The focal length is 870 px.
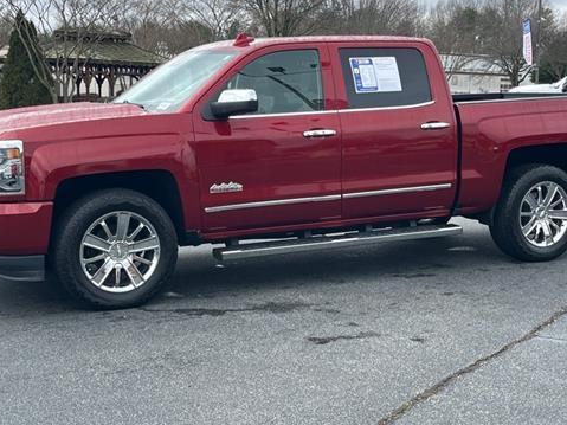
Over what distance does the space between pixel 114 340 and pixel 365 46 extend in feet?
10.4

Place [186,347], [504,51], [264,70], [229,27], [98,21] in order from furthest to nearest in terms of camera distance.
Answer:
[504,51] > [229,27] > [98,21] > [264,70] > [186,347]

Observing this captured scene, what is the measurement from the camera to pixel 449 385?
182 inches

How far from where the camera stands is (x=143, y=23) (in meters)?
40.6

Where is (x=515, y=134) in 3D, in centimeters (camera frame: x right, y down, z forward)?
(199, -67, 742)

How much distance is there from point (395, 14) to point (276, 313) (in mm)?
37213

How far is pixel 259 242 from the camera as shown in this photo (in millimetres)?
6892

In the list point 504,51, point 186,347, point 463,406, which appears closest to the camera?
point 463,406

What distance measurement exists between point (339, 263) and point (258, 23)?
31.5m

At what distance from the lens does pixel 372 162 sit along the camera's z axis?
6.89 metres

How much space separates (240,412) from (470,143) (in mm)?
3752

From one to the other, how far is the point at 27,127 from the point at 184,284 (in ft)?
6.39

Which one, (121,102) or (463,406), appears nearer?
(463,406)

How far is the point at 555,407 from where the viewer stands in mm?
4293

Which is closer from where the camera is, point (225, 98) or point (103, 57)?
point (225, 98)

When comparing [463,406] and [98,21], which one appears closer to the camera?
[463,406]

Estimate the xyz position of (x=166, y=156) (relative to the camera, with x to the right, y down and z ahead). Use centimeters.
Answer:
(-84, -40, 622)

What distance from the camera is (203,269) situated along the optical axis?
25.6 ft

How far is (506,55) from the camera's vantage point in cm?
5670

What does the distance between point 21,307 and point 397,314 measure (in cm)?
278

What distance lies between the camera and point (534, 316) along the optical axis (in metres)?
5.93

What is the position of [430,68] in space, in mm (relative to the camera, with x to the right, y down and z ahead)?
(1236, -1216, 7292)

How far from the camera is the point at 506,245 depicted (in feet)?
24.9
